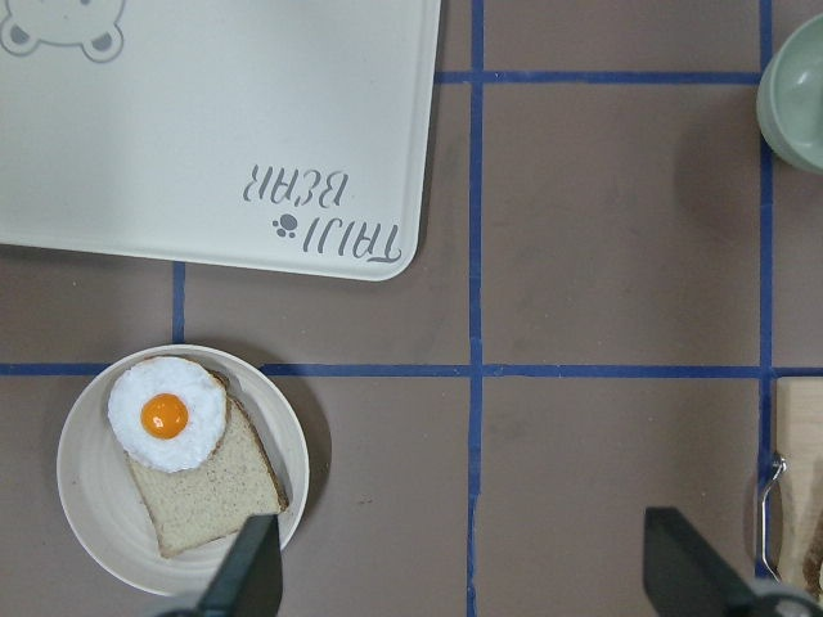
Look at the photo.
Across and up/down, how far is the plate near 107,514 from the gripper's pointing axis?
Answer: Left 26.1 cm, down 14.4 cm.
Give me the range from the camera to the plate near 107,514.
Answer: Approx. 48.2 cm.
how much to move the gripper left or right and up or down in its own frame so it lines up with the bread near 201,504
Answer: Left 18.1 cm, down 13.1 cm.
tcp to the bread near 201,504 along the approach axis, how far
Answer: Approx. 30.0 cm.
